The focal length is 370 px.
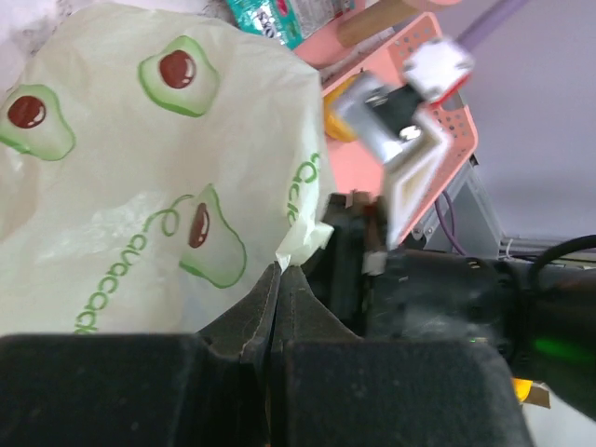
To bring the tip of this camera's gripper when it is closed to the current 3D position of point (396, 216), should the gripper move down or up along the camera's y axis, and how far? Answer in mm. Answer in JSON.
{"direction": "up", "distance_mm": 23}

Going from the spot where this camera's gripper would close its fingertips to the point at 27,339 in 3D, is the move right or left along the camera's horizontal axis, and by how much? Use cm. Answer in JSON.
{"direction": "left", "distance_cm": 1.9}

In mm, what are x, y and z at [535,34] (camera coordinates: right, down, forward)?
(309, -254, 475)

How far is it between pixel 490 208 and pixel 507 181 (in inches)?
2.99

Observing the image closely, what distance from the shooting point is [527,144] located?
1.977ft

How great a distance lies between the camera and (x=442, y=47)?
0.135 m

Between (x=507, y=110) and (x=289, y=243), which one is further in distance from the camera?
(x=507, y=110)

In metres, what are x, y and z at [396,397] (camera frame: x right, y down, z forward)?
(0.008, 0.014, 0.030)

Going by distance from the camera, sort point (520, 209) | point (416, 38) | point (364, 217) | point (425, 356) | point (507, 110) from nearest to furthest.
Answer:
point (425, 356)
point (364, 217)
point (416, 38)
point (507, 110)
point (520, 209)

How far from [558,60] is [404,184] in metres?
0.497

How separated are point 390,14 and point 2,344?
0.453m

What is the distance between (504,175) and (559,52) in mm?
244

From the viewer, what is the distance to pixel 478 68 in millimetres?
554

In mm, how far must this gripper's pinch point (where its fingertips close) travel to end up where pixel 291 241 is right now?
15

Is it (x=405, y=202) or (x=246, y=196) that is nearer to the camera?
(x=405, y=202)

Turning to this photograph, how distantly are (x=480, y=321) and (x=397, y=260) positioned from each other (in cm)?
5.0

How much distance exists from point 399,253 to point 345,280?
0.083ft

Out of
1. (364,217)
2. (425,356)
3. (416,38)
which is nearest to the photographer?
(425,356)

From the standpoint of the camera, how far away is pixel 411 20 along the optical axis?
1.598 feet

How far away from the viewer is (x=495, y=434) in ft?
0.092

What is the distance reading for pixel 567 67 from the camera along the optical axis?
1.581 ft

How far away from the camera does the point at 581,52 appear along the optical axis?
46.1cm

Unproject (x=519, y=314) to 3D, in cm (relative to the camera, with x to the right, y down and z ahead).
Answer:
(9.6, 3.8, 15.8)

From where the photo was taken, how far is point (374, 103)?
0.475ft

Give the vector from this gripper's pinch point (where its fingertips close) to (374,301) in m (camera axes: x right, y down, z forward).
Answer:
(0.036, 0.011, -0.001)

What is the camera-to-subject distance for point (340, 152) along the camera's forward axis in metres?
0.497

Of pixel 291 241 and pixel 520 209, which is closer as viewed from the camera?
pixel 291 241
